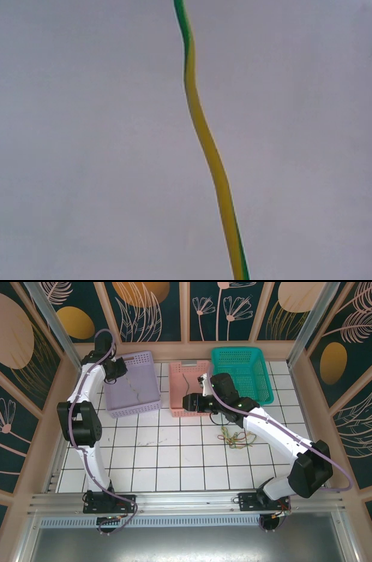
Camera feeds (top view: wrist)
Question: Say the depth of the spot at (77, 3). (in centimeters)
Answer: Approx. 25.0 cm

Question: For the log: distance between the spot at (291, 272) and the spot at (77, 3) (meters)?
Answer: Approx. 0.179 m

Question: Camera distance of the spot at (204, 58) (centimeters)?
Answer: Approx. 25.9 cm

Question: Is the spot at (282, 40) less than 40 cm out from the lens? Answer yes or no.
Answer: Yes

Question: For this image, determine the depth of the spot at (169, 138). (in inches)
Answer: Approx. 9.8 in

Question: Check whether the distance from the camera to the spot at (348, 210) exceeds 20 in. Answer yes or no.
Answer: No

